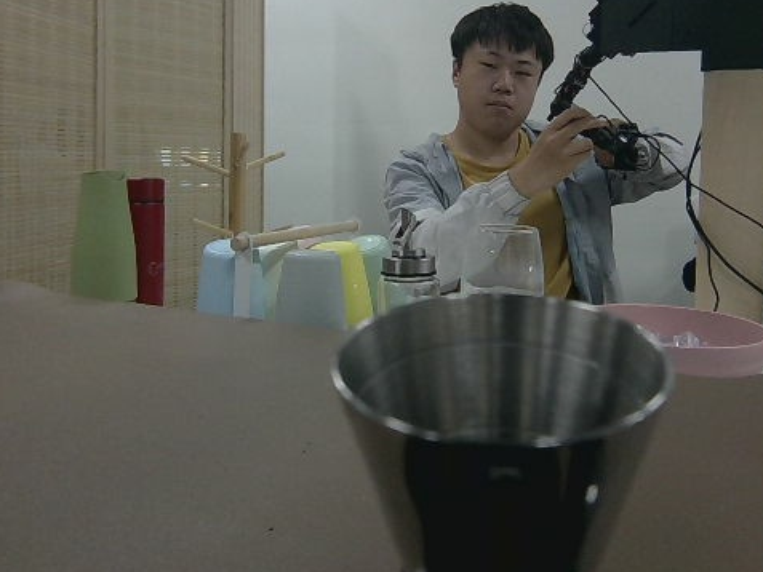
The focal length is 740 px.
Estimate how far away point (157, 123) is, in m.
1.804
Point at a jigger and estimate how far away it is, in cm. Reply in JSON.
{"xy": [501, 411], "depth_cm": 26.1}
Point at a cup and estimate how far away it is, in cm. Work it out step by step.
Pixel: (504, 251)
Edges: (464, 259), (541, 259)
Apparent size = 541 - 464 = 77 px
Actual size ≈ 6.9 cm
Depth = focal length * actual size / apparent size = 740 * 6.9 / 77 = 66.3 cm
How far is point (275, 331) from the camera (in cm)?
64.5
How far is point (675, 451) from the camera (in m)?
0.397
